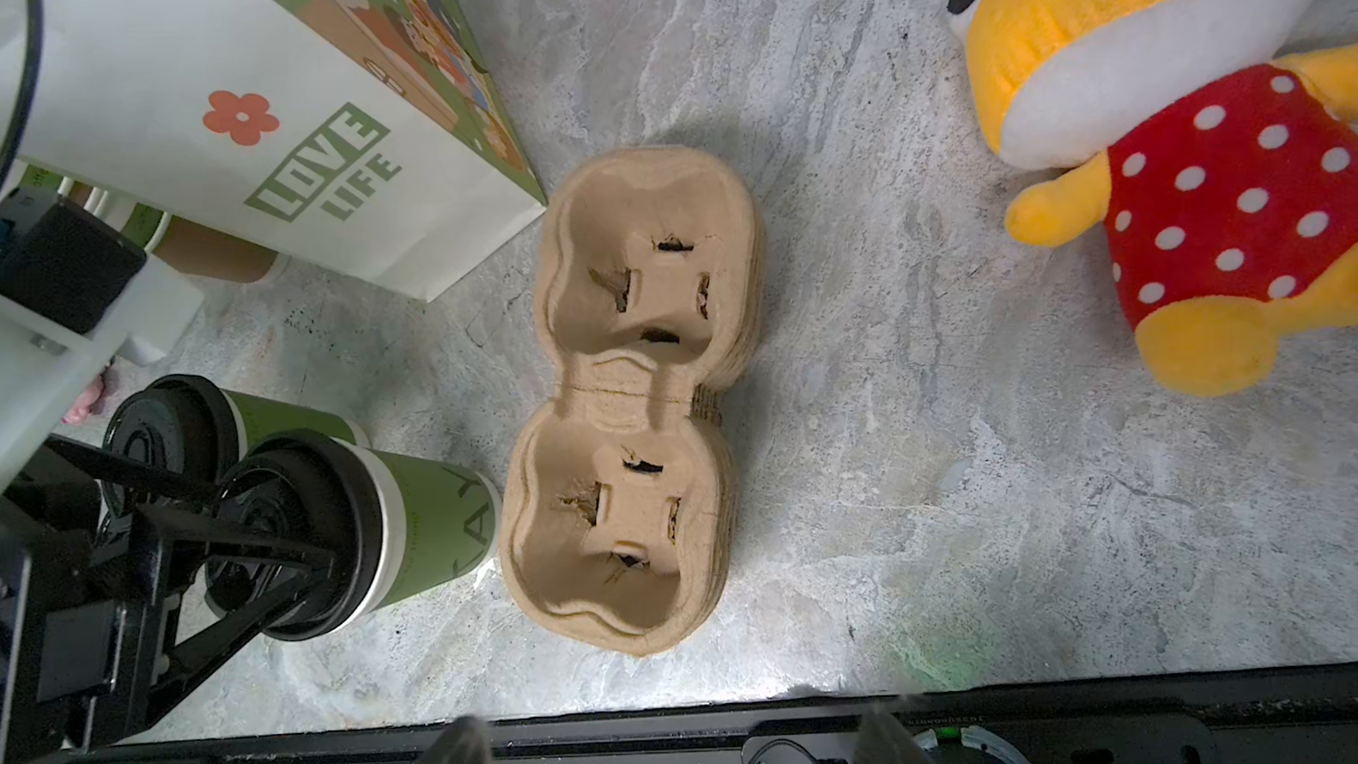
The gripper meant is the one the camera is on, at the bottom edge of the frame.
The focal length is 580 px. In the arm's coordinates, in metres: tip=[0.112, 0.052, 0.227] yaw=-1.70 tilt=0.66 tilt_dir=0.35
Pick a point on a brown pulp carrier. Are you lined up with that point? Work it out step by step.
Brown pulp carrier: at (625, 397)
Where the gripper would land if lowered vertically: (808, 566)
Offset right in the image ≈ -0.069 m
Offset up in the image ≈ 0.077 m
Image right, in the arm's axes = (cos(yaw), sin(yaw)) = (cos(-1.70), sin(-1.70)) = (-0.129, -0.992)
Image up, in the arm's axes = (-sin(yaw), cos(yaw)) = (0.992, -0.129)
Move = offset right × image right + offset up × image up = -0.069 × (-0.129, -0.992) + 0.077 × (0.992, -0.129) = (0.085, 0.059) m
Goal = tip + move = (0.112, 0.052) + (0.085, 0.059) = (0.197, 0.111) m
Distance to move = √(0.085² + 0.059²) = 0.103 m
Lined up (within 0.02 m)? 0.103 ≥ 0.02, so no
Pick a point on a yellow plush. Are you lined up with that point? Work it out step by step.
Yellow plush: at (1204, 160)
Where the gripper would land if lowered vertically: (808, 566)
Offset right in the image ≈ 0.152 m
Offset up in the image ≈ 0.149 m
Image right, in the arm's axes = (cos(yaw), sin(yaw)) = (cos(-1.70), sin(-1.70)) = (-0.129, -0.992)
Image up, in the arm's axes = (-sin(yaw), cos(yaw)) = (0.992, -0.129)
Move = offset right × image right + offset up × image up = 0.152 × (-0.129, -0.992) + 0.149 × (0.992, -0.129) = (0.128, -0.170) m
Goal = tip + move = (0.112, 0.052) + (0.128, -0.170) = (0.240, -0.118) m
Distance to move = √(0.128² + (-0.170)²) = 0.213 m
Lined up (within 0.02 m)? 0.213 ≥ 0.02, so no
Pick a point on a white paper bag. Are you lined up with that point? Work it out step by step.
White paper bag: at (223, 89)
Where the gripper would land if lowered vertically: (808, 566)
Offset right in the image ≈ -0.202 m
Offset up in the image ≈ 0.186 m
Image right, in the arm's axes = (cos(yaw), sin(yaw)) = (cos(-1.70), sin(-1.70)) = (-0.129, -0.992)
Image up, in the arm's axes = (-sin(yaw), cos(yaw)) = (0.992, -0.129)
Move = offset right × image right + offset up × image up = -0.202 × (-0.129, -0.992) + 0.186 × (0.992, -0.129) = (0.211, 0.176) m
Goal = tip + move = (0.112, 0.052) + (0.211, 0.176) = (0.323, 0.228) m
Distance to move = √(0.211² + 0.176²) = 0.275 m
Lined up (within 0.02 m)? 0.275 ≥ 0.02, so no
